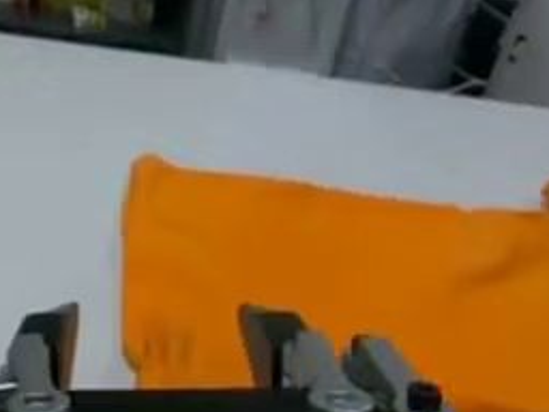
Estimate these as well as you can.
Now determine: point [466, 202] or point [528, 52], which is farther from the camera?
point [528, 52]

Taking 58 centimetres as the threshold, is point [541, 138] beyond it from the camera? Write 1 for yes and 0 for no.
1

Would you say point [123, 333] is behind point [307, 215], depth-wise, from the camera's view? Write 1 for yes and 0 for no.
0

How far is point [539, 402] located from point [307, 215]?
roughly 17.6 centimetres

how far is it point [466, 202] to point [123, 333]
roughly 31.9 centimetres

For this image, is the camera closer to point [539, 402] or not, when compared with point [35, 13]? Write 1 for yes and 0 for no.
1

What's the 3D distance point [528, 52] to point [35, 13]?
roughly 143.4 centimetres

